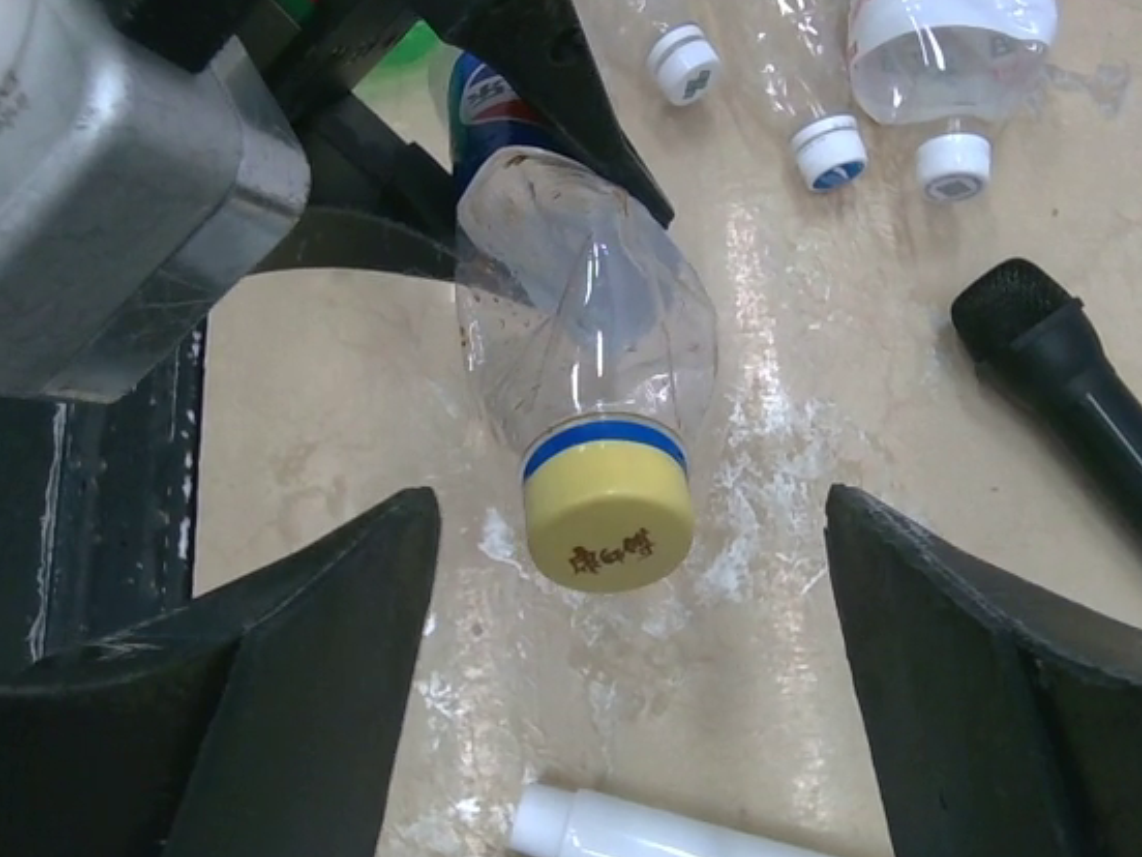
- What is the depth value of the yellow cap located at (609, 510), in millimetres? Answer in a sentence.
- In camera coordinates, the yellow cap located at (609, 510) has a depth of 138 millimeters.
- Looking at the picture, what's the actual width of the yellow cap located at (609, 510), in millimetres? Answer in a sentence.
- The true width of the yellow cap located at (609, 510) is 29 millimeters.
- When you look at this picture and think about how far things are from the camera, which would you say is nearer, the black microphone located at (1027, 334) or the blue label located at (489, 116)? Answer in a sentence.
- The black microphone located at (1027, 334) and the blue label located at (489, 116) differ in depth, and the closer of them is the blue label.
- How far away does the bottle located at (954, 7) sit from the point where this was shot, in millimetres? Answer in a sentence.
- In this image, the depth of the bottle located at (954, 7) is roughly 331 millimeters.
